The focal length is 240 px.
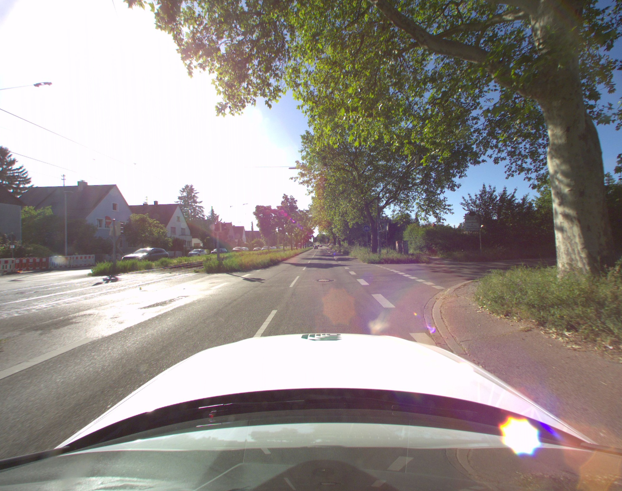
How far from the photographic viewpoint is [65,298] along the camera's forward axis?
7.51 metres

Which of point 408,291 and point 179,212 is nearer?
point 408,291

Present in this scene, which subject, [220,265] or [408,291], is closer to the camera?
[408,291]

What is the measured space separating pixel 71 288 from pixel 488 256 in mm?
21538

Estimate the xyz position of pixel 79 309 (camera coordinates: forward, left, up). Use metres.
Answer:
(6.07, 5.65, -1.55)

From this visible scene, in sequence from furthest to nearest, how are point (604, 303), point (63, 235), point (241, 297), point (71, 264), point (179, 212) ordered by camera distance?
point (179, 212) → point (63, 235) → point (71, 264) → point (241, 297) → point (604, 303)

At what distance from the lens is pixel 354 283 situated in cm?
889

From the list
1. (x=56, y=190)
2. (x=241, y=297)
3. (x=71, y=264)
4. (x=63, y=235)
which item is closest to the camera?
(x=241, y=297)

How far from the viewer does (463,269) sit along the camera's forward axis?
36.5 ft

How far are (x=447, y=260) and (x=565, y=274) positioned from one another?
44.8 ft

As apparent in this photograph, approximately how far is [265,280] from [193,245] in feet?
196

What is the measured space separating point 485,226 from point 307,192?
13897mm

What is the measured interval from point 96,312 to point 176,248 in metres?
41.4

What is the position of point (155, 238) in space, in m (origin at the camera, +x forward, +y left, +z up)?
(35.54, 22.47, 1.10)

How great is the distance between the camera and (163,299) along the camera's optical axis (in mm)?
7179

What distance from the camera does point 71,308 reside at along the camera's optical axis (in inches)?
244

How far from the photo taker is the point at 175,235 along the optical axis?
168 feet

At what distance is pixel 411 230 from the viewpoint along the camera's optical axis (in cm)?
2632

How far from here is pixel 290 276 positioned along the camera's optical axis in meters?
11.3

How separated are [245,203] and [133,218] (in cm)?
2434

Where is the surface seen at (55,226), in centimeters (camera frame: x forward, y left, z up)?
(2749, 2830, 213)

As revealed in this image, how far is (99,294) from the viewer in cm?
809

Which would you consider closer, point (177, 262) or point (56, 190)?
point (177, 262)
